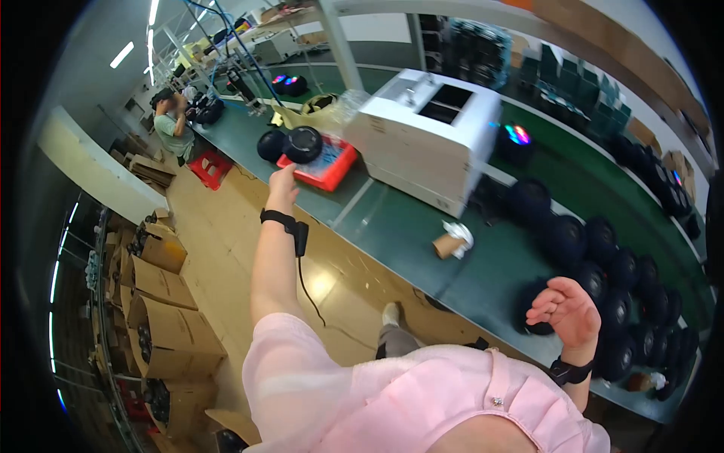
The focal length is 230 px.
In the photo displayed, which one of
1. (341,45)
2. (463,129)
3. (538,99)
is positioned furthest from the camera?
(538,99)

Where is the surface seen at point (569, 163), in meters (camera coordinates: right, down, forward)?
(0.652, -0.218, 0.536)

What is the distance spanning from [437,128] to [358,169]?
15.56 inches

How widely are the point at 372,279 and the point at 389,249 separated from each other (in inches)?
30.57

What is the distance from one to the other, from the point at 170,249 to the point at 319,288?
1.808 metres

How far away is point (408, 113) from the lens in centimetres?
41.3

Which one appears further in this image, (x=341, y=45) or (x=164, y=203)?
(x=164, y=203)

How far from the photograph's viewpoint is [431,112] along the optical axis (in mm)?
466

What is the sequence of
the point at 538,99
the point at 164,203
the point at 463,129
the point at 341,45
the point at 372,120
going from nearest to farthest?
the point at 463,129 < the point at 372,120 < the point at 341,45 < the point at 538,99 < the point at 164,203

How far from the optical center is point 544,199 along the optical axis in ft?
1.650

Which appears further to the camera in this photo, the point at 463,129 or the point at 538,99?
the point at 538,99

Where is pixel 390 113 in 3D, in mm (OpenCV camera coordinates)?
(35, -230, 418)

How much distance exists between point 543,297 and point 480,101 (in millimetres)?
385

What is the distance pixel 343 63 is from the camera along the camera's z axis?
22.29 inches

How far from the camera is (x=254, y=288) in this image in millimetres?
308

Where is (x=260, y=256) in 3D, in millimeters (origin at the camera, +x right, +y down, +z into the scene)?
(-177, 43, 334)

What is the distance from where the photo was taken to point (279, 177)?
1.427 ft

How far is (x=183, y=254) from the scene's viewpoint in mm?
1852

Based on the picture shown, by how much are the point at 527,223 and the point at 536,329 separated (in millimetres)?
275

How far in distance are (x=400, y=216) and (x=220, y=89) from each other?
265.0 centimetres

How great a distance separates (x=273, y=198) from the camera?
0.402m

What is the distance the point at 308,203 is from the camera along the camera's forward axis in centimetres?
71.3
